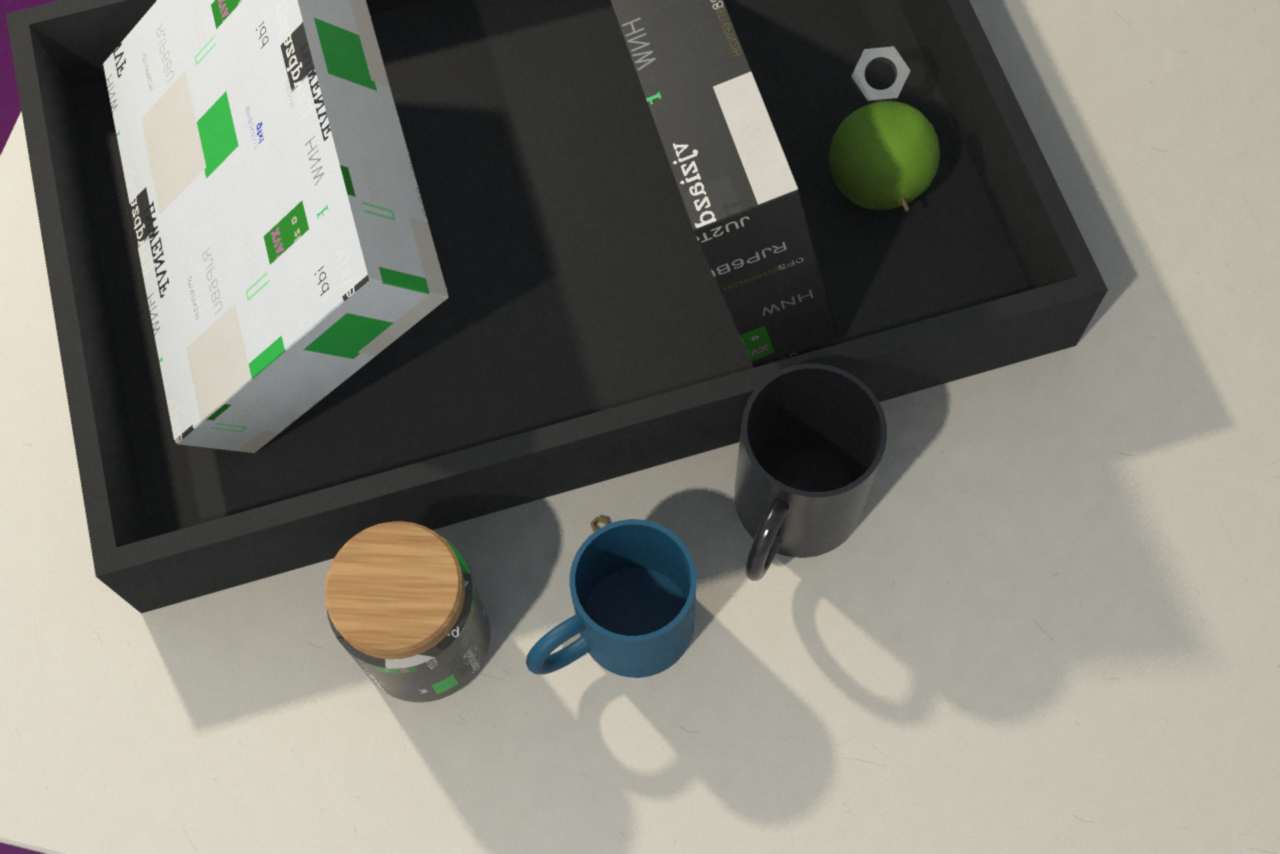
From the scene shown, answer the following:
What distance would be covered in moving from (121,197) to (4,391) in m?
0.152

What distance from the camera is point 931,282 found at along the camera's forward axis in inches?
37.48

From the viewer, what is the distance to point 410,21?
3.417 ft

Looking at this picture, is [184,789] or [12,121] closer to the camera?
[184,789]

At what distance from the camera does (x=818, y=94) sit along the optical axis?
3.314 ft

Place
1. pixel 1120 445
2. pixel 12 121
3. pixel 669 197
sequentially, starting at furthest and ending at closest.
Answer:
pixel 12 121
pixel 669 197
pixel 1120 445

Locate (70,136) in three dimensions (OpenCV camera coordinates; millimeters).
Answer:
(-381, -194, 985)

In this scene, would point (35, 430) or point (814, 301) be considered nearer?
point (814, 301)

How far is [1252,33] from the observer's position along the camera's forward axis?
102.6cm

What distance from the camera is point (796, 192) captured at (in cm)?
74.2

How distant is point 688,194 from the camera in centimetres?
75.4

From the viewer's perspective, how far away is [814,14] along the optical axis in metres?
1.036

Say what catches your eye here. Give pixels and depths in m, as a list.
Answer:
- jar (407, 611): 0.765 m
- mug (627, 600): 0.873 m

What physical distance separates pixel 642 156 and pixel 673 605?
12.34 inches

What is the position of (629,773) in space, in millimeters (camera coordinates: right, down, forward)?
(-6, 197, 838)

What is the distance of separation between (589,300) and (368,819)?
34.8cm

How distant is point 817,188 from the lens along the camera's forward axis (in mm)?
981

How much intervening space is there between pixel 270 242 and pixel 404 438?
153mm
